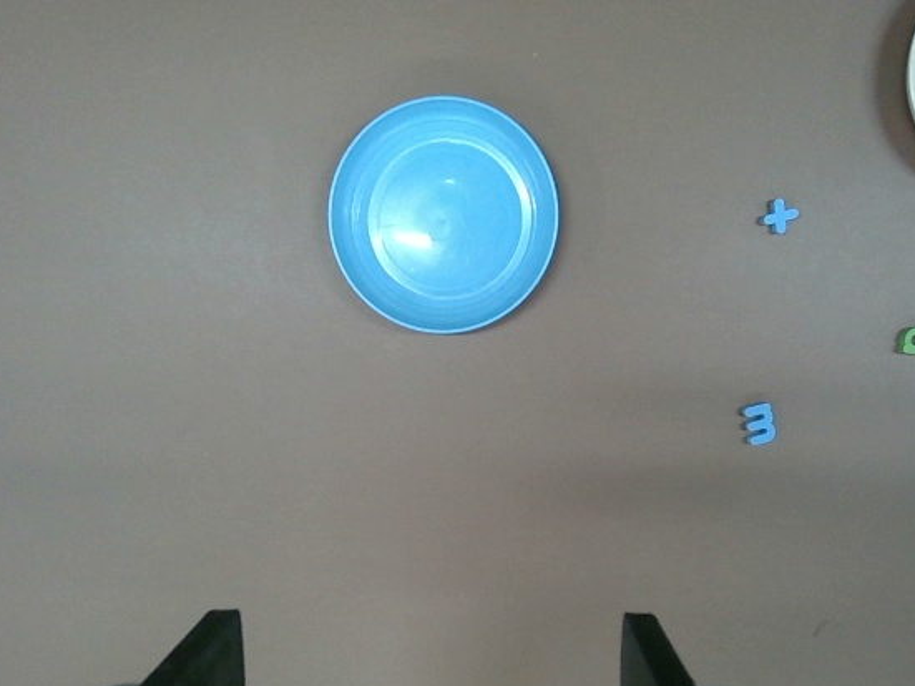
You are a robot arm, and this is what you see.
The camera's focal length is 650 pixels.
The true width of the blue plate is 19.7 cm.
Relative to the camera, the blue plate sits at a depth of 56.8 cm.
